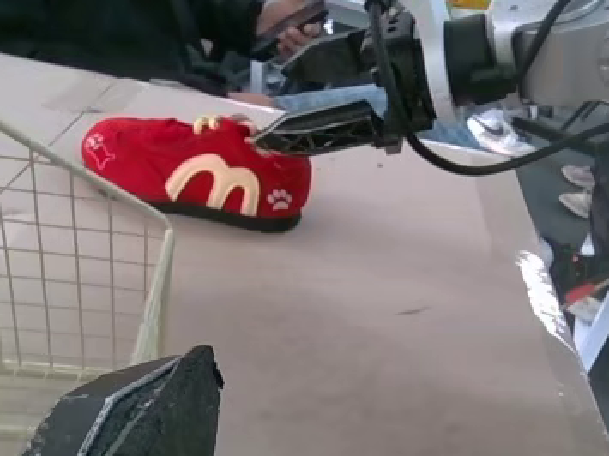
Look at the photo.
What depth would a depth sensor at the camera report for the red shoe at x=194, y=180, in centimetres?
around 46.3 cm
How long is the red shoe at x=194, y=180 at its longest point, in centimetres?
around 15.8 cm
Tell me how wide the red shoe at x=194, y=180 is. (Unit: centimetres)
around 6.7 cm
